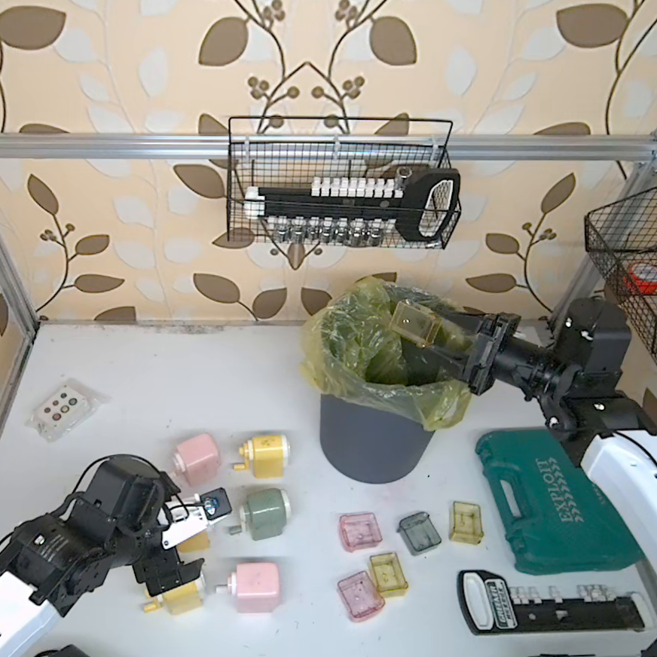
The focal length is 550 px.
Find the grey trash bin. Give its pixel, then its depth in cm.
(365, 444), 98.1 cm
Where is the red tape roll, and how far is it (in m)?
(643, 279), 0.818 m
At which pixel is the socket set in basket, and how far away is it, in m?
(423, 205), 0.854 m
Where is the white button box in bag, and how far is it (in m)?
(67, 404), 1.051 m
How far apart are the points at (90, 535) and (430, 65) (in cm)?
82.2
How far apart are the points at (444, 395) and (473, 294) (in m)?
0.521
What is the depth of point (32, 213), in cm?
105.0
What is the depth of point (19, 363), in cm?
121.8
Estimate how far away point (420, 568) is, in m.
0.887
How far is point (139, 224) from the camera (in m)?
1.067
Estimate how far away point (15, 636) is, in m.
0.461
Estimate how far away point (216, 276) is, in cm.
116.5
